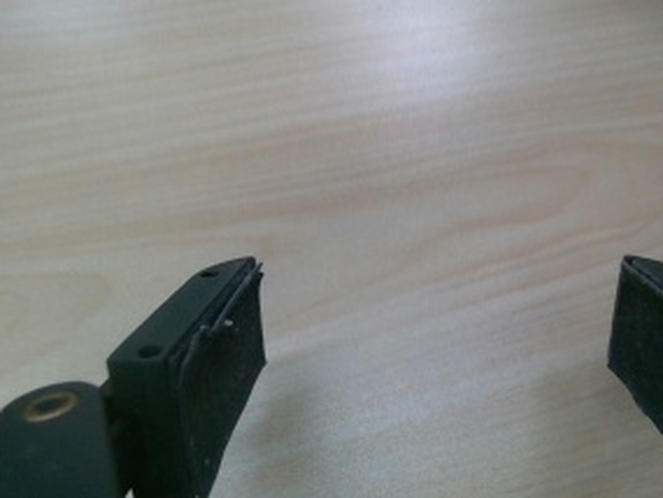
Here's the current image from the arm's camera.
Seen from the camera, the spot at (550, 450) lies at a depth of 0.108 metres.
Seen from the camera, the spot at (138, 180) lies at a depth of 0.157 metres.
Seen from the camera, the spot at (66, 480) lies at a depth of 0.052 metres.
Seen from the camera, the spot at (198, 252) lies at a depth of 0.143 metres.
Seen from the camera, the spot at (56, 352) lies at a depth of 0.131 metres.
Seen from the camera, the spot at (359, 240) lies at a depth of 0.140 metres.
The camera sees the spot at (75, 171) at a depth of 0.161 metres.
